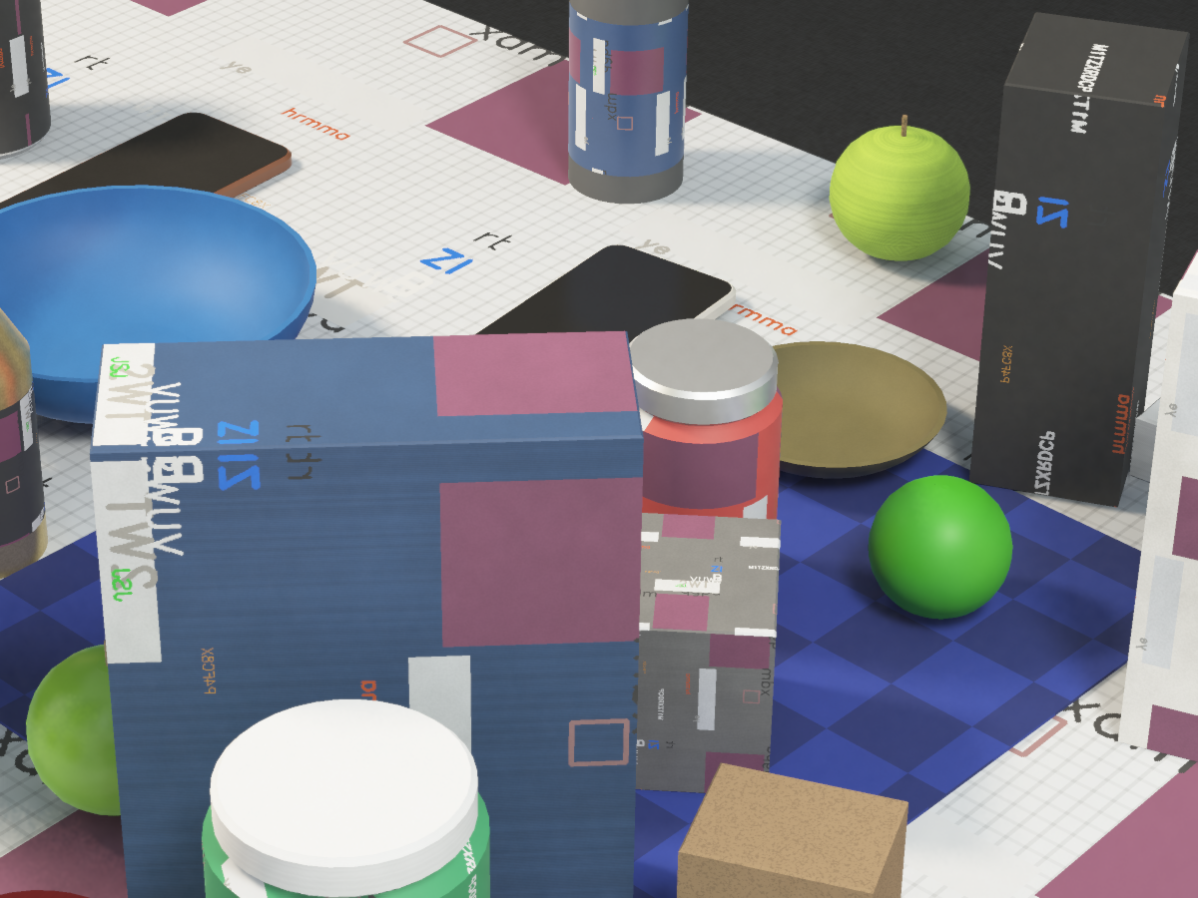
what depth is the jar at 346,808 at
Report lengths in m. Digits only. 0.95
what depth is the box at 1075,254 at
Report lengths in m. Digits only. 1.30
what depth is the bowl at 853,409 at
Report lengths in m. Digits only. 1.41
